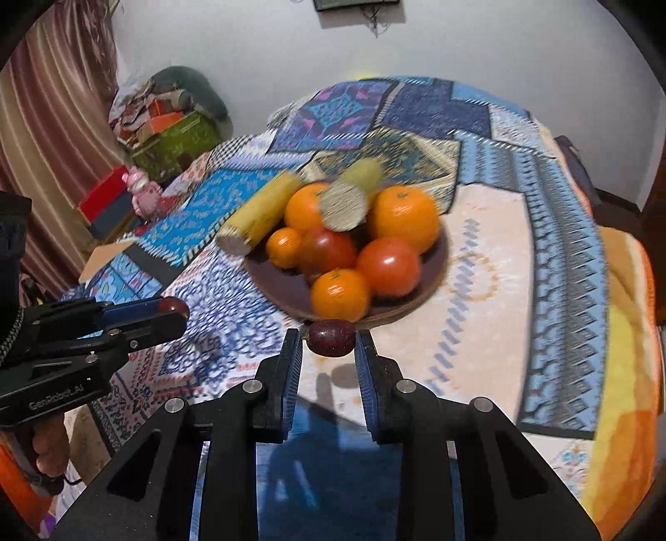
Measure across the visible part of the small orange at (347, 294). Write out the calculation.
Actual size: about 3.9 cm
Opposite edges: (310, 291), (370, 297)
Size in pixels = sqrt((370 - 310)^2 + (297 - 291)^2) = 60 px
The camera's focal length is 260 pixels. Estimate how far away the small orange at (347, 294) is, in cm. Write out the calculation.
Depth = focal length * actual size / size in pixels = 260 * 3.9 / 60 = 16.9 cm
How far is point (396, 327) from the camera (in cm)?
18.1
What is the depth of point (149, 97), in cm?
105.8
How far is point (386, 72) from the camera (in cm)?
95.2
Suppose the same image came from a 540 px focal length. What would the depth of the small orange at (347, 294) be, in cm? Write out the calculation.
Depth = focal length * actual size / size in pixels = 540 * 3.9 / 60 = 35.1 cm
